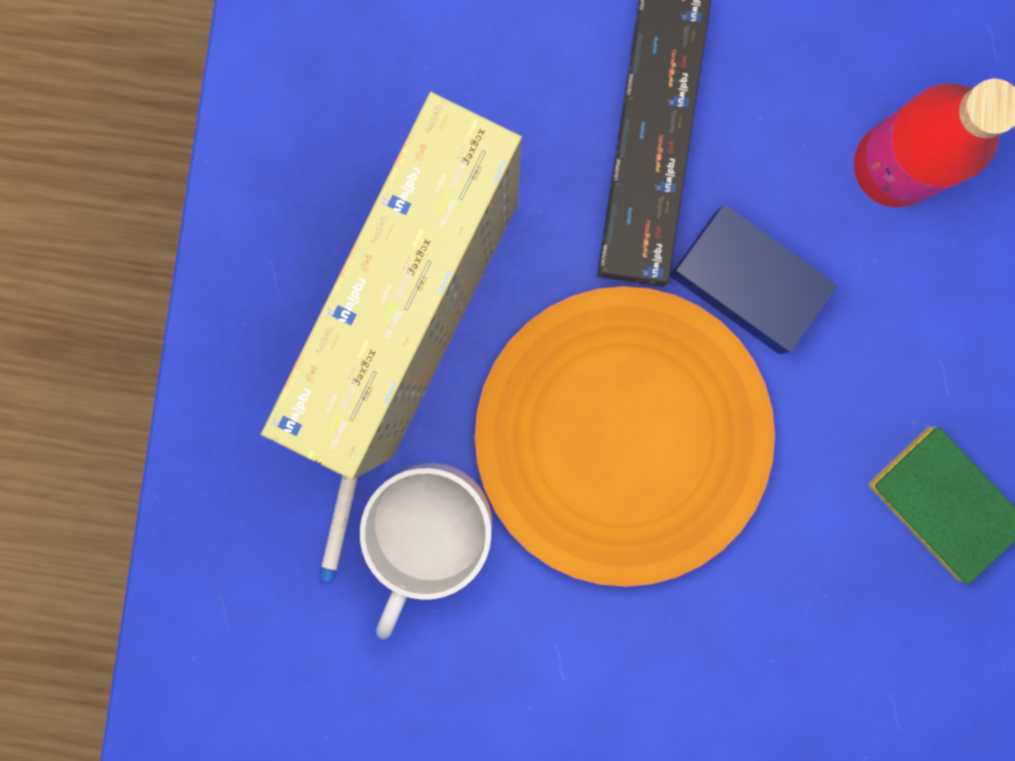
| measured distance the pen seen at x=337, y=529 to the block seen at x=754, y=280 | 32.7 centimetres |
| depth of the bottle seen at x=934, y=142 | 98.5 centimetres |
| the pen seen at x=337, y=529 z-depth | 113.9 centimetres |
